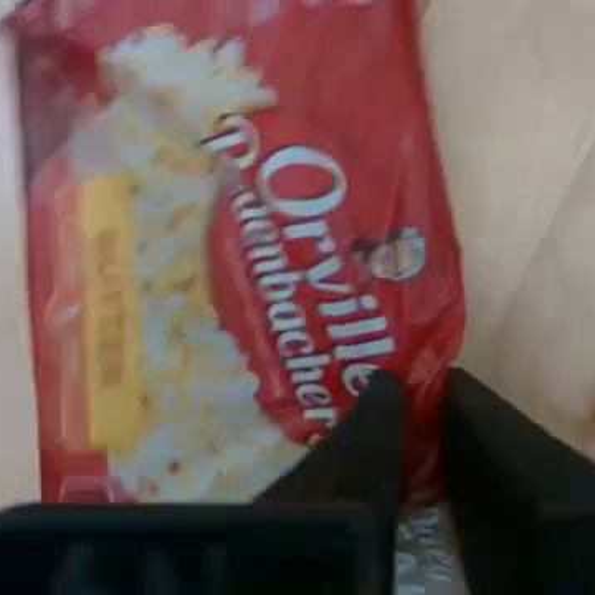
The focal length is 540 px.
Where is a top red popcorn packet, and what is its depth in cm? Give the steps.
Pixel: (247, 258)
Opposite edges: (28, 251), (458, 248)
Span in pixels = √((458 − 28)² + (251 − 248)²) = 430 px
Actual span ≈ 8.5 cm
Distance from the camera = focal length × actual span / span in pixels = 540 × 8.5 / 430 = 10.7 cm
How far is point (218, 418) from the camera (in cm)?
10.0
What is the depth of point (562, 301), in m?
0.09
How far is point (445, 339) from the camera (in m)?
0.10
